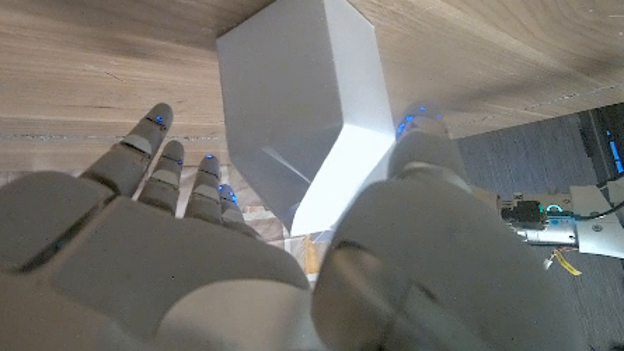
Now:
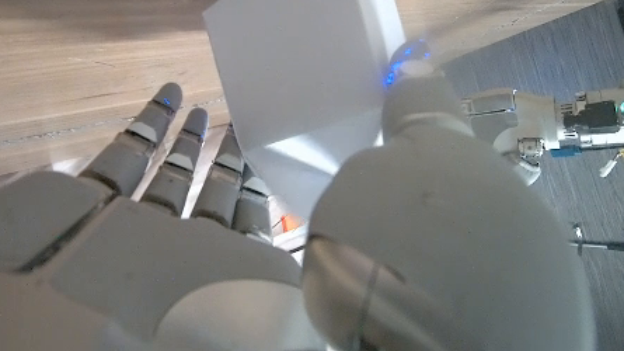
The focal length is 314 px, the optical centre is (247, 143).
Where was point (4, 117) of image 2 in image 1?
[7, 109]
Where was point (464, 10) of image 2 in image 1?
[437, 97]
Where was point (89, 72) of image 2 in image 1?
[98, 81]
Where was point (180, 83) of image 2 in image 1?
[175, 109]
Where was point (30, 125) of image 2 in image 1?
[27, 123]
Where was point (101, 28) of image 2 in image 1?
[121, 44]
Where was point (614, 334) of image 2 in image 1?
out of view
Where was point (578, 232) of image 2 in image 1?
hidden
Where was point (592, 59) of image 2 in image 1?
[557, 170]
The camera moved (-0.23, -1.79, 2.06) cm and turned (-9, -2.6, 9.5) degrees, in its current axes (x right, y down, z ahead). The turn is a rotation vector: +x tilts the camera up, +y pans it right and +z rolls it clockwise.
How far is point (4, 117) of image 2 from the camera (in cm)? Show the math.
In image 1: (7, 109)
Lens distortion: small
With the camera's turn undone = (7, 109) rotated by (9, 2.6, -9.5) degrees = (18, 99)
Disparity in y = 99 - 117 = -18 px
Pixels from centre = 99 - 143 = -44 px
Depth = (focal length * move down - pixels from centre * move ahead) / disparity = (314 * (-1.79) - (-44) * 2.06) / (-18) = (-562.06 - (-90.64)) / (-18) = -471.42 / (-18) = 26.2 cm
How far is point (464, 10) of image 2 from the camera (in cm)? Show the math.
In image 1: (437, 97)
Lens distortion: small, but non-square pixels can throw off triangulation
Depth ~ 36.9 cm
